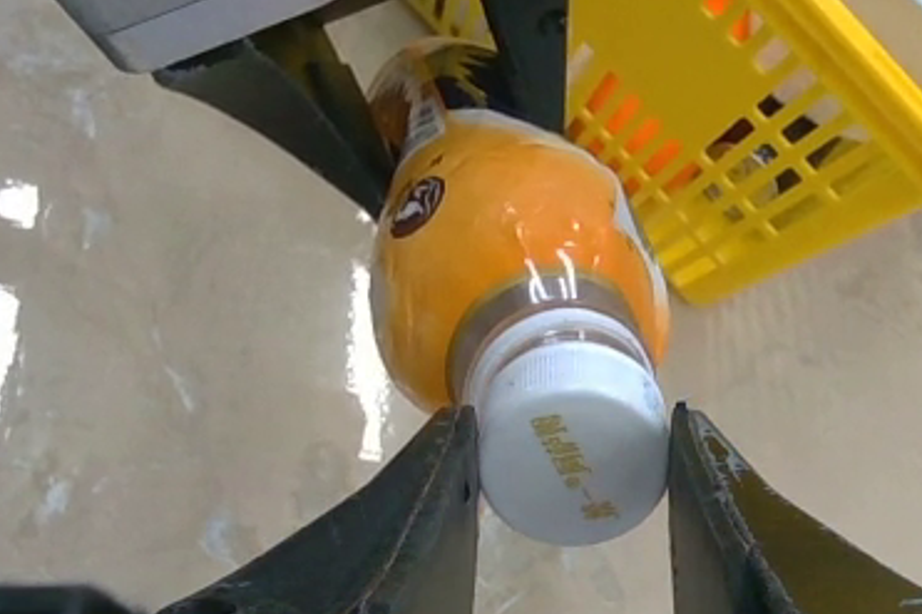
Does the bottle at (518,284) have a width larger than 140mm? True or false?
false
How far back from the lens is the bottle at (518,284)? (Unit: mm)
approx. 165mm
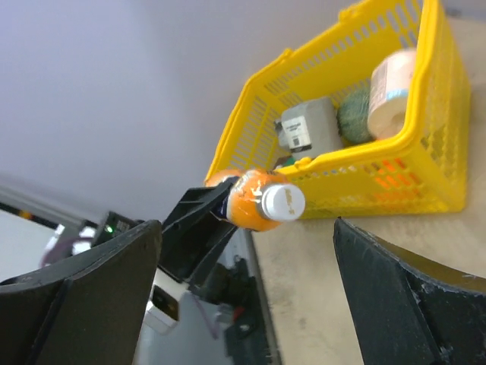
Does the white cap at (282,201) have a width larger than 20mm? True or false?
true
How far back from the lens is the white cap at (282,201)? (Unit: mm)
approx. 280mm
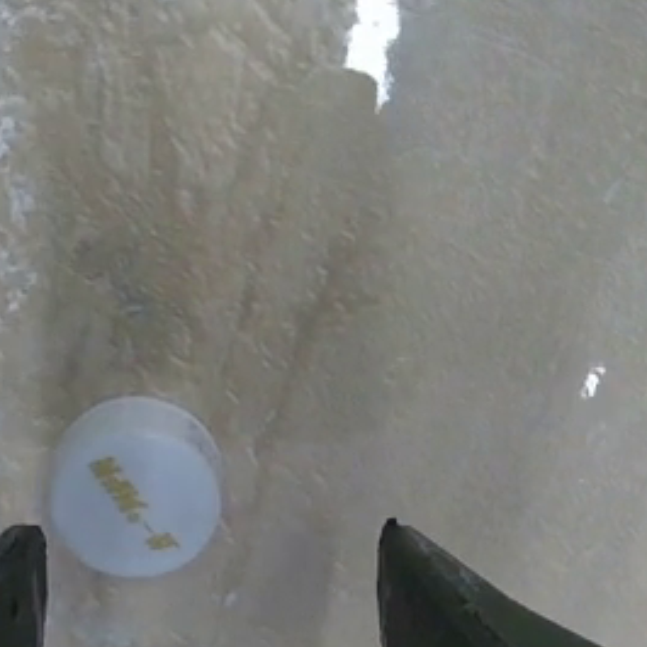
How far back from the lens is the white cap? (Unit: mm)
approx. 158mm
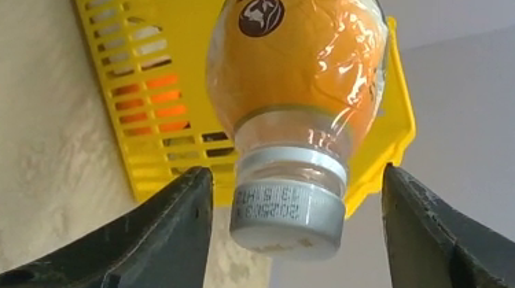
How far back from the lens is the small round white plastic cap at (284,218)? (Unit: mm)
approx. 134mm
